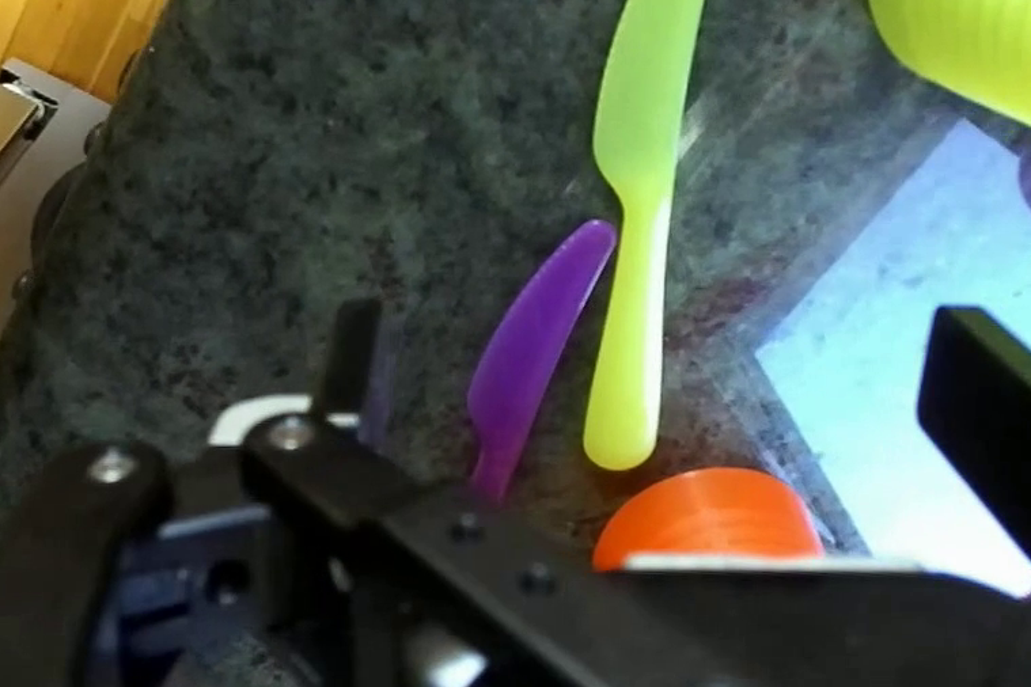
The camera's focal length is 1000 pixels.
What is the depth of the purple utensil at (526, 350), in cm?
30.4
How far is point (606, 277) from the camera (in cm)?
28.5
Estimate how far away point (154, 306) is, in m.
0.276
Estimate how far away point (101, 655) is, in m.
0.083
